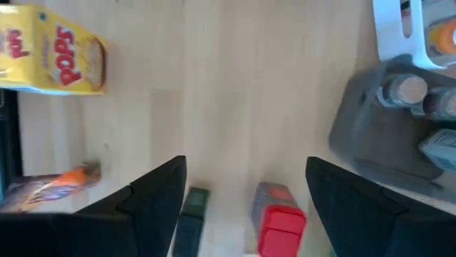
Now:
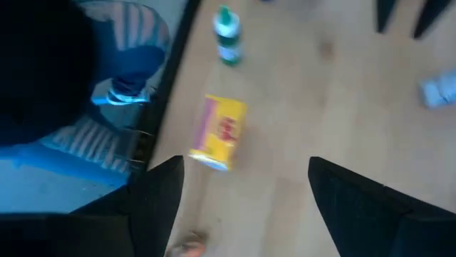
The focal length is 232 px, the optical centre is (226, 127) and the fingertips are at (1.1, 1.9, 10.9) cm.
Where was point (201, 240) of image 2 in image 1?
[97, 168]
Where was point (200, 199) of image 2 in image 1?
[82, 129]
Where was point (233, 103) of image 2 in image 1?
[14, 12]
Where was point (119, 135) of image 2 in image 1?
out of view
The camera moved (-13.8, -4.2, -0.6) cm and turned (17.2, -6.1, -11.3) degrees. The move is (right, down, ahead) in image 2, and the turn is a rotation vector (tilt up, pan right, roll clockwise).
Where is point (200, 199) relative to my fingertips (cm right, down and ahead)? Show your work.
Same point in image 1: (82, 129)
Lens distortion: small
With the camera's turn undone = (82, 129) rotated by (-17.2, 6.1, 11.3) degrees = (106, 172)
Shift in x = 106 - 200 = -94 px
Pixels from centre = 106 - 226 = -120 px
Depth = (focal length × move right - pixels from centre × move ahead) / shift = (232 × (-13.8) - (-120) × (-0.6)) / (-94) = (-3201.6 - 72) / (-94) = -3273.6 / (-94) = 34.8 cm
Right of the camera = (x - centre x) × depth / focal length = (200 - 226) × 34.8 / 232 = -3.9 cm
Down from the camera = (y - centre y) × depth / focal length = (199 - 127) × 34.8 / 232 = 10.8 cm
From the fingertips = (right, down, depth) - fingertips = (-3.9, 10.8, 34.8) - (1.1, 1.9, 10.9) = (-5.0, 8.9, 23.9) cm
Would closing now pinch that exact spot? no
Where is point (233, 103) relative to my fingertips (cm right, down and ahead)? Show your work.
Same point in image 1: (14, 12)
Lens distortion: small
With the camera's turn undone = (14, 12) rotated by (-17.2, 6.1, 11.3) degrees = (89, 65)
Shift in x = 89 - 233 = -144 px
Pixels from centre = 89 - 226 = -137 px
Depth = (focal length × move right - pixels from centre × move ahead) / shift = (232 × (-13.8) - (-137) × (-0.6)) / (-144) = (-3201.6 - 82.2) / (-144) = -3283.8 / (-144) = 22.8 cm
Right of the camera = (x - centre x) × depth / focal length = (233 - 226) × 22.8 / 232 = 0.7 cm
Down from the camera = (y - centre y) × depth / focal length = (103 - 127) × 22.8 / 232 = -2.4 cm
From the fingertips = (right, down, depth) - fingertips = (0.7, -2.4, 22.8) - (1.1, 1.9, 10.9) = (-0.4, -4.3, 11.9) cm
Would closing now pinch that exact spot? no
